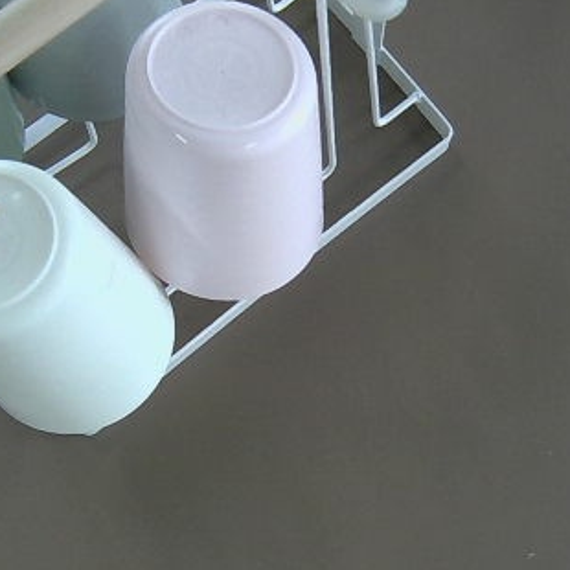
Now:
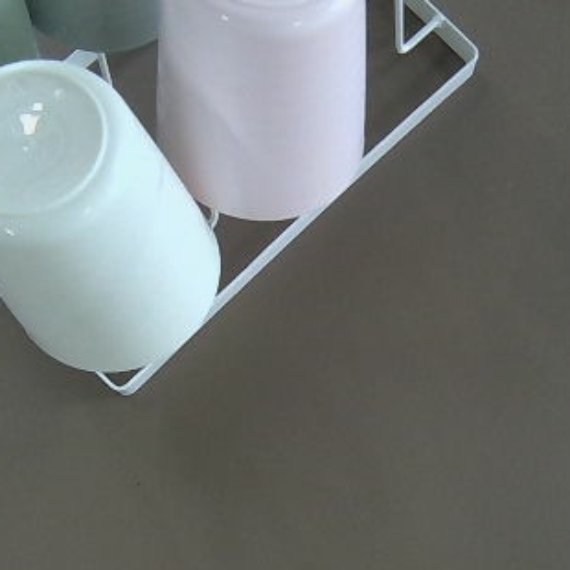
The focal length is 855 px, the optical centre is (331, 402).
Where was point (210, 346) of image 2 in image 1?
[171, 395]
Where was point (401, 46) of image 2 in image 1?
[378, 120]
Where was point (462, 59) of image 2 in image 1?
[439, 134]
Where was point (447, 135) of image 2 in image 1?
[417, 207]
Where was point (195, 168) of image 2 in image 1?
[155, 251]
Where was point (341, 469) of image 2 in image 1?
[285, 523]
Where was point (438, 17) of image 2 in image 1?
[417, 93]
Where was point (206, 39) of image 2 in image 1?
[162, 151]
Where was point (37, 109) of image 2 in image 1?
out of view
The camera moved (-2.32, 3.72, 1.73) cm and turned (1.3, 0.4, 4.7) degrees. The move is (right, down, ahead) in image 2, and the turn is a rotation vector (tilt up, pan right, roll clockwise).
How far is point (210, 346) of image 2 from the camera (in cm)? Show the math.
Match in image 1: (171, 395)
Lens distortion: small
Without the rotation = (171, 395) rotated by (-1.3, -0.4, -4.7) degrees = (166, 428)
Shift in y = 428 − 346 = 82 px
Pixels from centre = 428 − 402 = 26 px
Depth = (focal length × move down − pixels from centre × move ahead) / shift = (855 × 3.72 − 26 × 1.73) / 82 = (3180.6 − 44.98) / 82 = 3135.62 / 82 = 38.2 cm
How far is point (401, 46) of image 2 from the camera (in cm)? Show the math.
Match in image 1: (378, 120)
Lens distortion: small
Without the rotation = (378, 120) rotated by (-1.3, -0.4, -4.7) degrees = (349, 139)
Shift in y = 139 − 46 = 93 px
Pixels from centre = 139 − 402 = -263 px
Depth = (focal length × move down − pixels from centre × move ahead) / shift = (855 × 3.72 − (-263) × 1.73) / 93 = (3180.6 − (-454.99)) / 93 = 3635.59 / 93 = 39.1 cm
